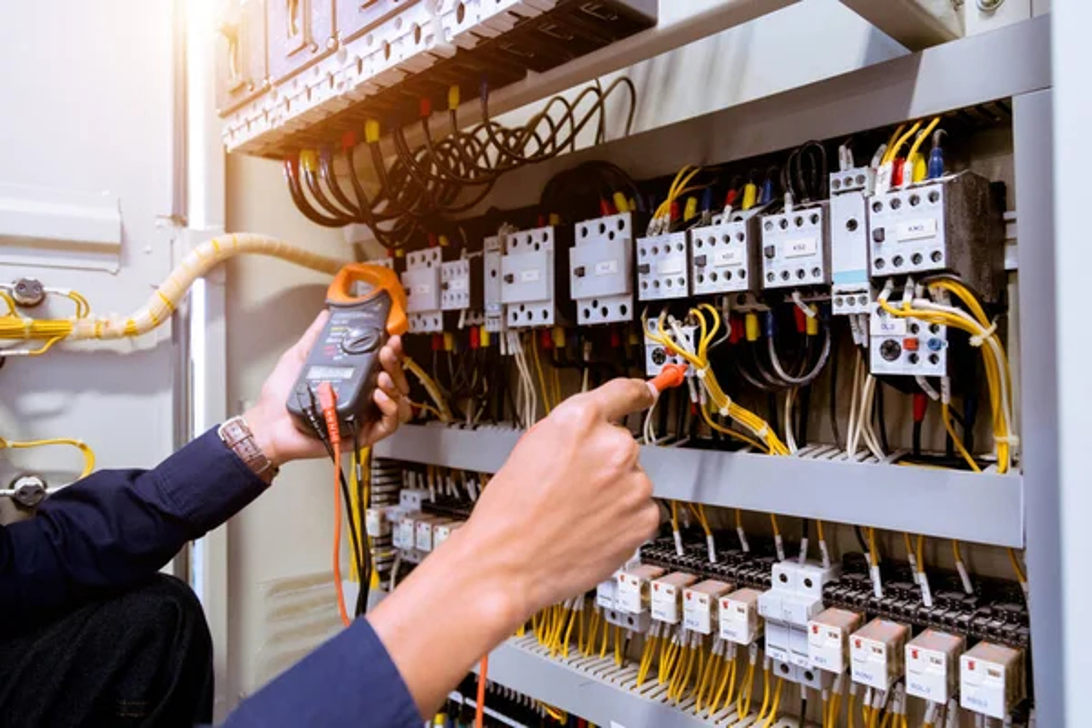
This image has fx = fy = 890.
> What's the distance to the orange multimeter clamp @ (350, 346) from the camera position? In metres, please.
Roughly 0.897 metres.
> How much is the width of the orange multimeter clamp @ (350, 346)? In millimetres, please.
Something like 63 millimetres.
